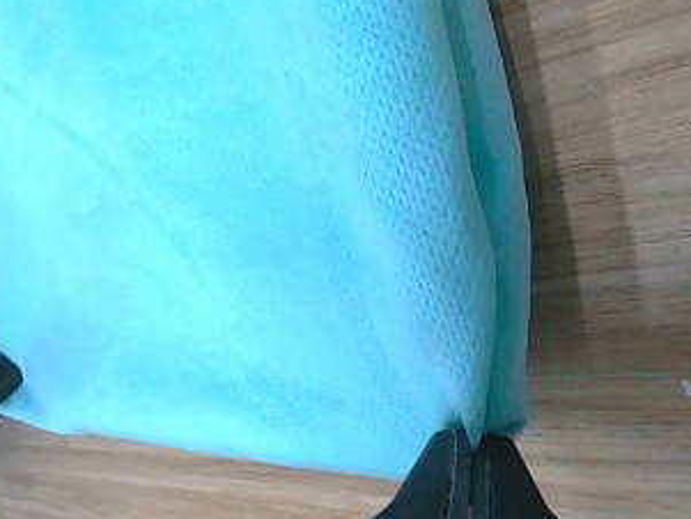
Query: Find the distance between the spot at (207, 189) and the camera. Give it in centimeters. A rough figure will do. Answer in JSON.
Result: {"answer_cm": 19}
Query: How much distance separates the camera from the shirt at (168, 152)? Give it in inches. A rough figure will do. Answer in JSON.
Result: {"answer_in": 8}
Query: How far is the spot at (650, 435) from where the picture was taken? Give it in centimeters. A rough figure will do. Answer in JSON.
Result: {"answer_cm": 14}
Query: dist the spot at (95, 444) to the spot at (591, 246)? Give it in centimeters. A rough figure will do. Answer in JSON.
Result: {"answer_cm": 20}
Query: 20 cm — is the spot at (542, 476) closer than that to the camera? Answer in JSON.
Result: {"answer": true}
